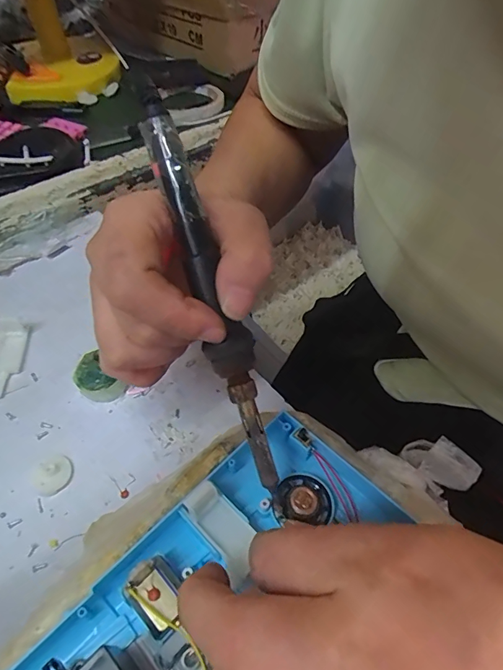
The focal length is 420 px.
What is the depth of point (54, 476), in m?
0.241
